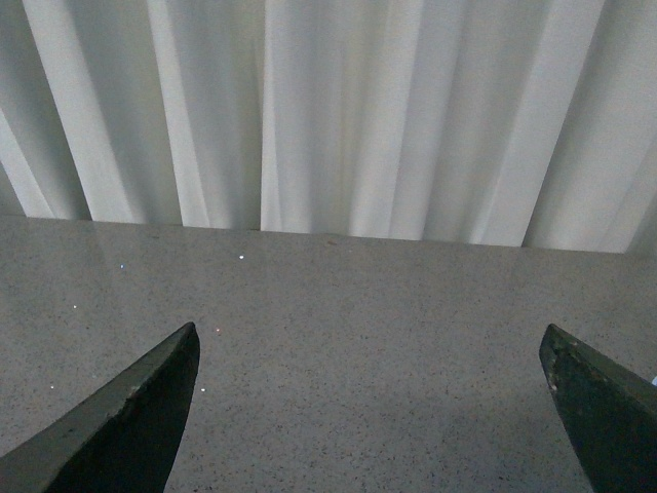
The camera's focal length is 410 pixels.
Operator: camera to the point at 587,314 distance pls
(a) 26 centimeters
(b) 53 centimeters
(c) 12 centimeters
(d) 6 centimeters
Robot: (b)
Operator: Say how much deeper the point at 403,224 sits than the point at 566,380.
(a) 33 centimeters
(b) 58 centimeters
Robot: (b)
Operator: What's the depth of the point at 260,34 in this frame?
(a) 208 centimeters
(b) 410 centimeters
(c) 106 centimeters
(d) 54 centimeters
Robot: (d)
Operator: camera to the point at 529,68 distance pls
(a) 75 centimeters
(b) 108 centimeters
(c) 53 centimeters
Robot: (c)
